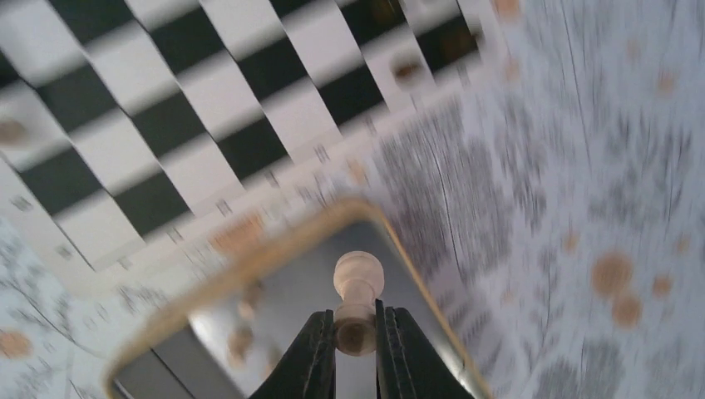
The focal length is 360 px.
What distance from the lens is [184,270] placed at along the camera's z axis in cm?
24.1

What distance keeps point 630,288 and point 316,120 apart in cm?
29.6

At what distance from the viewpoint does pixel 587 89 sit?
0.260 metres

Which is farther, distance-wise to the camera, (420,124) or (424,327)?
(424,327)

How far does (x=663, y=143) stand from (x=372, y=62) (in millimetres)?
240

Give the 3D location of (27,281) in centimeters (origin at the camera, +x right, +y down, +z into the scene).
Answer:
(-21.1, 5.1, 22.7)

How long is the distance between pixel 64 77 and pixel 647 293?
0.460 metres

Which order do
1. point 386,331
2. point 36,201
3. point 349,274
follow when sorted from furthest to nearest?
point 36,201 > point 349,274 > point 386,331

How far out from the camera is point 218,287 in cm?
24.5

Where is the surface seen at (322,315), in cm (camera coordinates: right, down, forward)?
(-0.8, 2.7, 8.6)

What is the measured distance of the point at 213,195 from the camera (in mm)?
234

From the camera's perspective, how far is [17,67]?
0.671 ft

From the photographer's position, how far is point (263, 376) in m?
0.260

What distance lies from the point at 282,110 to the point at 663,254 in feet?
1.087

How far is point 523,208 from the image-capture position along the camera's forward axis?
0.887ft

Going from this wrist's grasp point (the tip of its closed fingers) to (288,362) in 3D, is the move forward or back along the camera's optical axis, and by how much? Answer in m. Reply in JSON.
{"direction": "back", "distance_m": 0.031}

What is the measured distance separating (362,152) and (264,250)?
0.313 ft

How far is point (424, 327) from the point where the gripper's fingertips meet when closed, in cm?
20.0

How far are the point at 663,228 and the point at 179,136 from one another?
1.245 feet

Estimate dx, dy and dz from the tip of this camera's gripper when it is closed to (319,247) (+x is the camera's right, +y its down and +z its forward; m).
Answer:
(-0.026, -0.003, 0.155)

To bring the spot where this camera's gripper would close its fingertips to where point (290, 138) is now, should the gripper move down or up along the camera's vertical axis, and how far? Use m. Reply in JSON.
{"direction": "up", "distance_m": 0.076}

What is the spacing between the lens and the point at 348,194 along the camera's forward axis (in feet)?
0.814

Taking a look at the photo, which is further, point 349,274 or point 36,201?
point 36,201

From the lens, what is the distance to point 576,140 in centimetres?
26.6

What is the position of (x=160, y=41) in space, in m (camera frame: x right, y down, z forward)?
(-0.117, -0.097, 0.213)

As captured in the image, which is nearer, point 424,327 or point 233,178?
point 233,178

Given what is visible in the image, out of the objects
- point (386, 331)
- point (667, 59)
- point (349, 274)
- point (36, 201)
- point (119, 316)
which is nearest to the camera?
point (386, 331)
